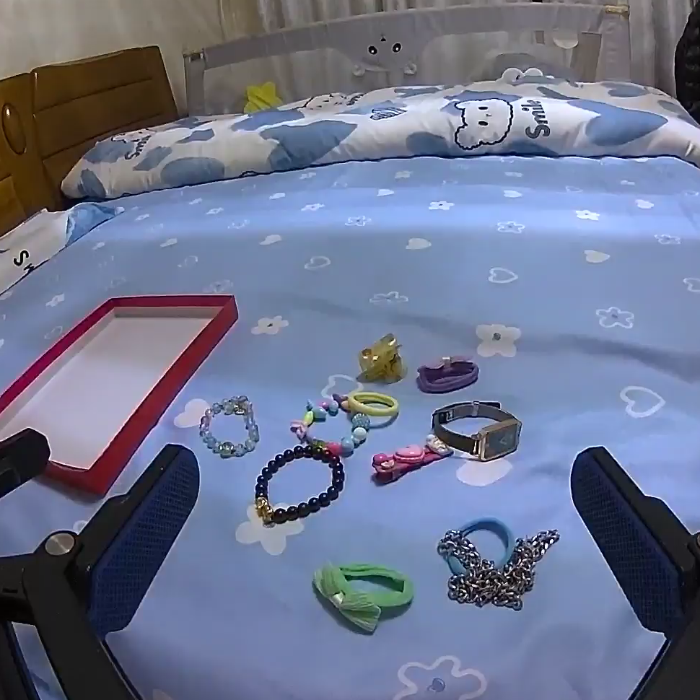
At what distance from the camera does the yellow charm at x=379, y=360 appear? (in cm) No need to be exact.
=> 38 centimeters
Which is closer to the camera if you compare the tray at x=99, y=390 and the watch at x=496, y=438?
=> the watch
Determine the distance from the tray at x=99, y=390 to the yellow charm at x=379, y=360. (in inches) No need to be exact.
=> 12 inches
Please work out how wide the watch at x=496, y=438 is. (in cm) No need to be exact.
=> 6 centimeters
